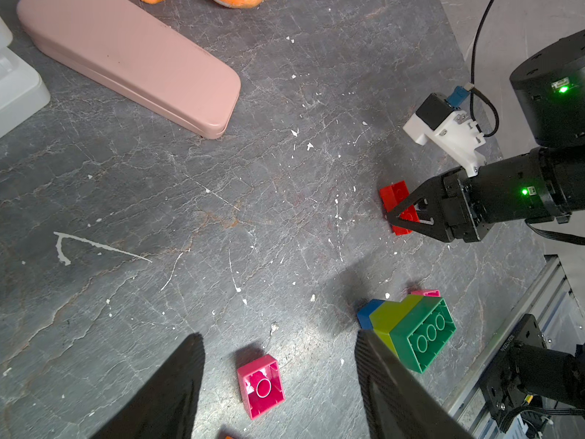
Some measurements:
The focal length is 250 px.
> Camera-to-surface at (94, 128) range?
19.4 cm
> camera to the surface at (500, 281) distance pls
45.5 cm
> Can you tell if the surface at (233, 56) is more than 60 cm away from the camera? Return a boolean.
False
> How much further from the camera does the surface at (464, 64) appear to be than the surface at (300, 217)?
27.3 cm
> Estimate depth: the surface at (318, 327).
26.5 cm
